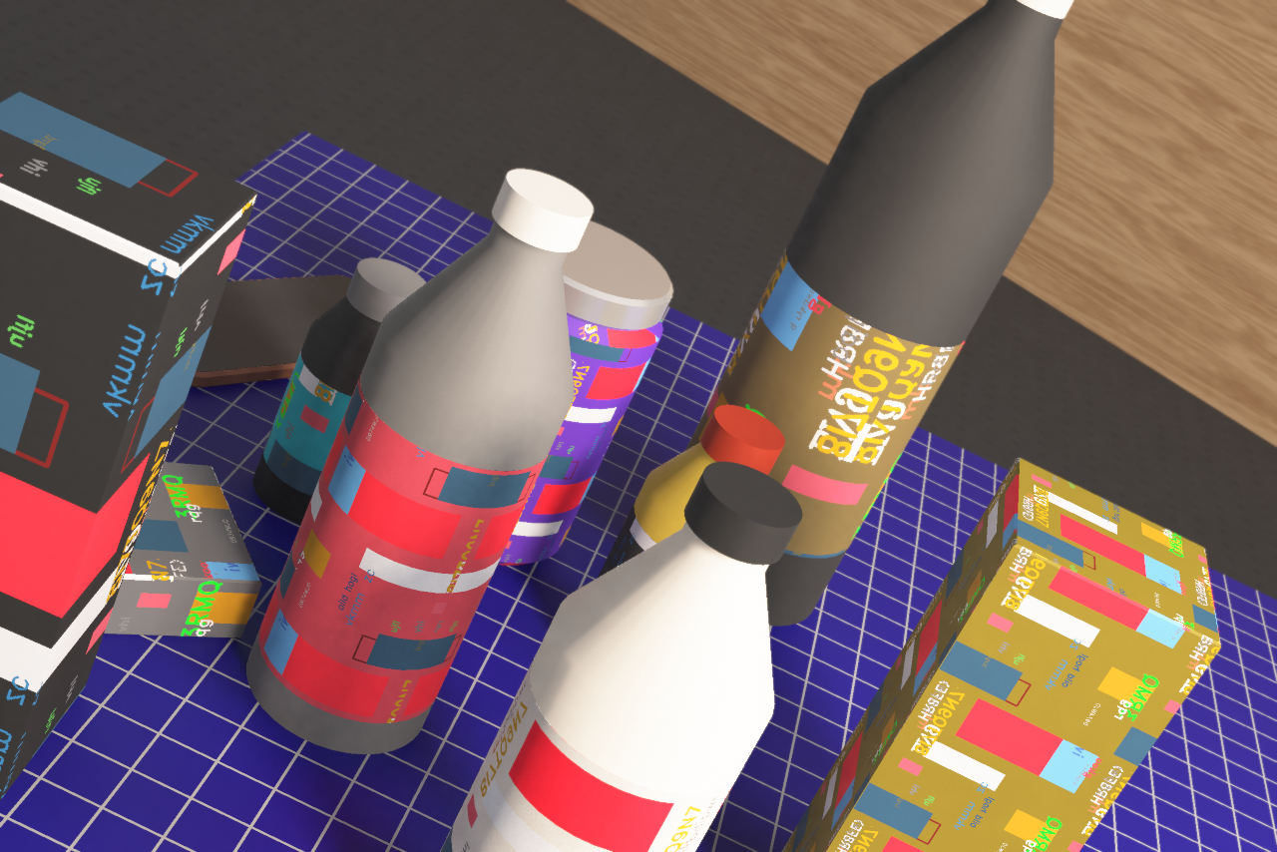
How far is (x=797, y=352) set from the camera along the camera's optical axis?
799mm

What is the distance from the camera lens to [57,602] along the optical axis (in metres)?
0.55

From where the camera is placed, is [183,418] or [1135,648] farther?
[183,418]

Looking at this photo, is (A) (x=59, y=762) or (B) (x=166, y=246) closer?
(B) (x=166, y=246)

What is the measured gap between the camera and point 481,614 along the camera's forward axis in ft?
2.53

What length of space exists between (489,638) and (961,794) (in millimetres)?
223

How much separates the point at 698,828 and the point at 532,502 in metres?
0.27

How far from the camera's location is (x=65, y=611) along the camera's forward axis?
21.56 inches

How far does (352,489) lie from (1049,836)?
0.26m

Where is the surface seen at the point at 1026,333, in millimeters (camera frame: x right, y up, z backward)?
(674, 160, -3255)

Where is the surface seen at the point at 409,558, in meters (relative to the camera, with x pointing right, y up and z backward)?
(-0.076, -0.044, -0.625)

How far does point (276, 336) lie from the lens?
0.88 m

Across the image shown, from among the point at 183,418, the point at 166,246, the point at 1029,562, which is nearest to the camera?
the point at 166,246

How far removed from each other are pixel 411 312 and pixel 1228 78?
2866mm

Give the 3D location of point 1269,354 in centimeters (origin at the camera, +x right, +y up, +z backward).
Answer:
(110.0, 12.4, -326.4)

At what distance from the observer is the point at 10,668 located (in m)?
0.56

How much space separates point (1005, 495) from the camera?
2.051 feet

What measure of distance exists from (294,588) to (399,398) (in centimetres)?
9.0

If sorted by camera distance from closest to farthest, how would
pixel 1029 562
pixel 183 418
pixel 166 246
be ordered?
pixel 166 246 < pixel 1029 562 < pixel 183 418

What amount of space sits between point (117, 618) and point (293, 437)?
123 millimetres

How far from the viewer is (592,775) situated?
20.45 inches

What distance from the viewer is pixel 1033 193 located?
0.77 m

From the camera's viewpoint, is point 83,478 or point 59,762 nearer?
point 83,478
